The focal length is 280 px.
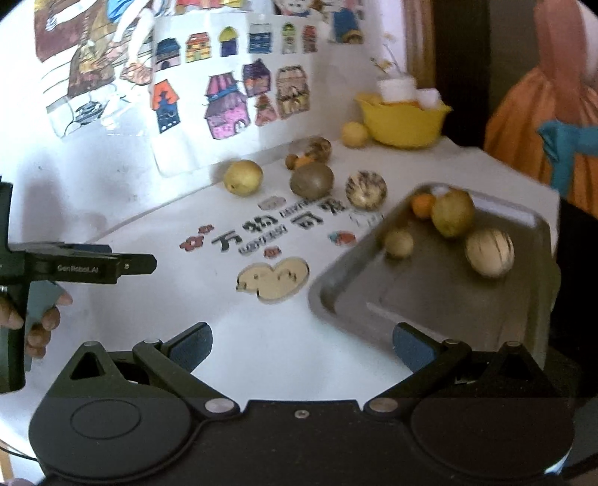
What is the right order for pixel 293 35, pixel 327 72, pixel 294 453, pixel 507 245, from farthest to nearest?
1. pixel 327 72
2. pixel 293 35
3. pixel 507 245
4. pixel 294 453

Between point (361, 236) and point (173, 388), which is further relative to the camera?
point (361, 236)

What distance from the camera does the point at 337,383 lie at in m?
0.182

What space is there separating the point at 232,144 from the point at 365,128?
27.7 cm

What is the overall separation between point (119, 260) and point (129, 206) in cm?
25.1

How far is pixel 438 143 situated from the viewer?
22.05 inches

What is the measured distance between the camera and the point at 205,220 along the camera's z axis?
0.369 metres

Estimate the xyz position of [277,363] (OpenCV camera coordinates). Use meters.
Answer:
(-0.018, 0.079, 0.198)

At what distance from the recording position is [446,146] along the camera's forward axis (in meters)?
0.550

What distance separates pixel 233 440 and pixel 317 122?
58.6 centimetres

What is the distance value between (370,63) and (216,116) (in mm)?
418

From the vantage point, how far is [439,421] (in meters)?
0.045

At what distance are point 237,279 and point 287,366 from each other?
4.35 inches

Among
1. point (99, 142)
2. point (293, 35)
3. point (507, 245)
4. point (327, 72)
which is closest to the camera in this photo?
point (507, 245)

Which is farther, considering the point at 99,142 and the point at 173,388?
the point at 99,142

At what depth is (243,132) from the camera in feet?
1.437

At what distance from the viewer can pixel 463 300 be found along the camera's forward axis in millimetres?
223

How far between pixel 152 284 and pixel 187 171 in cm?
20.2

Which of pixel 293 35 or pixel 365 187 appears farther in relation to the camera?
pixel 293 35

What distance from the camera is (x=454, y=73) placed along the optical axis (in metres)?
0.565

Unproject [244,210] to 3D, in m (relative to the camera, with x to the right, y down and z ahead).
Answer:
(-0.078, -0.065, 0.380)

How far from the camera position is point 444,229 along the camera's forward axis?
284 millimetres

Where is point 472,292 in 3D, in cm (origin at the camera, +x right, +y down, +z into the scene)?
(16.2, 3.3, 22.9)
